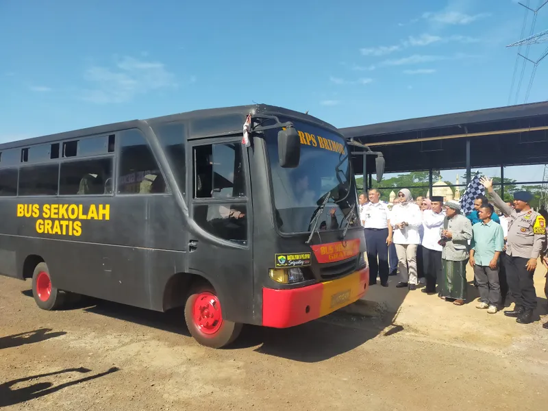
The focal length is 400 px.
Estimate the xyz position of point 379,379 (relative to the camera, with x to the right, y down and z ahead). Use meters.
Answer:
(1.07, 1.78, 4.11)

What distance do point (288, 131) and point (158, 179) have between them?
2.05 metres

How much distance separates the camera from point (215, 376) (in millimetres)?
4172

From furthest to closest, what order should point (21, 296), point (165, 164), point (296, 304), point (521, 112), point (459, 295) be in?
1. point (521, 112)
2. point (21, 296)
3. point (459, 295)
4. point (165, 164)
5. point (296, 304)

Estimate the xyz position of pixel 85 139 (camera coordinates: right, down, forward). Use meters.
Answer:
(-2.88, -1.01, 6.18)

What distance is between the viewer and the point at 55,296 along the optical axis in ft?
22.1

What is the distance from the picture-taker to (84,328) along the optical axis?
591 centimetres

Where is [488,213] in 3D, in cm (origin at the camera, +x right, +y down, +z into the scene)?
(350, 13, 659)

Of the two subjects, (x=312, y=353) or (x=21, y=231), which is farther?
(x=21, y=231)

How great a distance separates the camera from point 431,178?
16.7m

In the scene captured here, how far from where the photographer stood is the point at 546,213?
653 centimetres

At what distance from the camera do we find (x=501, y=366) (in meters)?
4.50

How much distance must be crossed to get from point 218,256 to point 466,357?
10.3 ft

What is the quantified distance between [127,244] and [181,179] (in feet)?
4.36

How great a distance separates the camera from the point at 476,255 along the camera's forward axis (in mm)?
6664

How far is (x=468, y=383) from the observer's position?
4027 millimetres

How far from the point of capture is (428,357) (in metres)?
4.76

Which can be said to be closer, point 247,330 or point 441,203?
point 247,330

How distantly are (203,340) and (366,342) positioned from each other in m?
2.12

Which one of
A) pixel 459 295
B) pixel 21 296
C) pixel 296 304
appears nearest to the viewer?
pixel 296 304

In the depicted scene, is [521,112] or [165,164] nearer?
[165,164]

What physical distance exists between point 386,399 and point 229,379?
1.53 meters

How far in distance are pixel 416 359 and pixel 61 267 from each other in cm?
538
